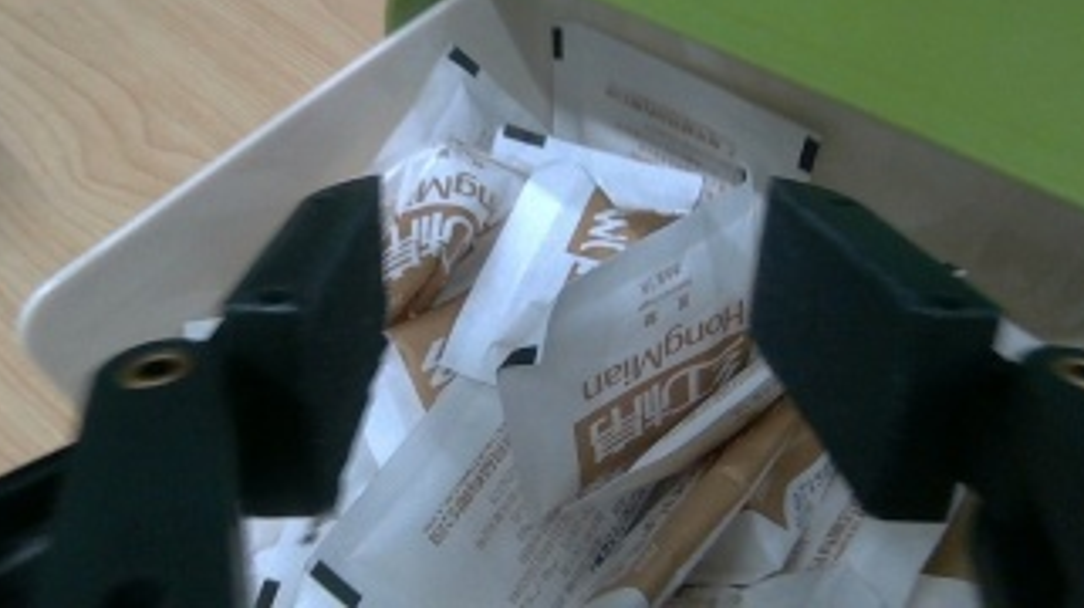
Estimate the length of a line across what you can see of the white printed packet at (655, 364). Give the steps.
Actual size ≈ 3.5 cm
Opposite edges: (599, 270), (706, 450)
Size in pixels = √((706 - 599)² + (450 - 270)²) = 209 px
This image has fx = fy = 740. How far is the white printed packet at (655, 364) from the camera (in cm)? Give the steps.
Distance = focal length × actual size / size in pixels = 740 × 3.5 / 209 = 12.4 cm
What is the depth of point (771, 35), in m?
0.122
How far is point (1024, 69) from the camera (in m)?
0.121
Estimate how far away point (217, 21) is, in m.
0.339
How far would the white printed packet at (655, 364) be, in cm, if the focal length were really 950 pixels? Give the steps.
Distance = focal length × actual size / size in pixels = 950 × 3.5 / 209 = 15.9 cm
